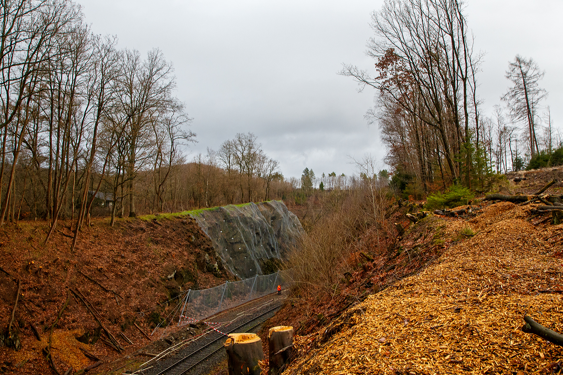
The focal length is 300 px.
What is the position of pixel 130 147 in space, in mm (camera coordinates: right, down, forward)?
(-10214, -2693, 20328)

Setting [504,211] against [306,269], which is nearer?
[504,211]

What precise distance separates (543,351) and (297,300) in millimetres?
10367

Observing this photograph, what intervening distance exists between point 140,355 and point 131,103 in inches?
601

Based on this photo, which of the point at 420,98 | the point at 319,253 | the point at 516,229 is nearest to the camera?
the point at 516,229

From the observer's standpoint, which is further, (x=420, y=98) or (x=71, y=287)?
(x=420, y=98)

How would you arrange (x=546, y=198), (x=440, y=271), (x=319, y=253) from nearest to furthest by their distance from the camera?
(x=440, y=271)
(x=546, y=198)
(x=319, y=253)

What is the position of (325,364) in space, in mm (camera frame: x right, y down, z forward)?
(497, 2017, 3426)

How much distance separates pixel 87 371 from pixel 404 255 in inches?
471

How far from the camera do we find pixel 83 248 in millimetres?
16562

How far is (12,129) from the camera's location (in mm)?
14625

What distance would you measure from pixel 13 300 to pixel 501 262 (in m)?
15.7

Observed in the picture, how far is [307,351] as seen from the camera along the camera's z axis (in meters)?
4.64

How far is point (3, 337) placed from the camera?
1028 centimetres

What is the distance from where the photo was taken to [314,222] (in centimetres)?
2427

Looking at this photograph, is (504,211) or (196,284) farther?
(196,284)

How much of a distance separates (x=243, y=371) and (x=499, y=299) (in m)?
4.55

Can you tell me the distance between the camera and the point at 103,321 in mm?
13766

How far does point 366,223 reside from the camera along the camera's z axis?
15492 millimetres

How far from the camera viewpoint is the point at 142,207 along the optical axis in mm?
34125

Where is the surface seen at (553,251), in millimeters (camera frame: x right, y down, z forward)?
(4830, 1144, 5344)

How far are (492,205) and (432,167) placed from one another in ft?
53.6

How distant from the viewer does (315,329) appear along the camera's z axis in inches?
232
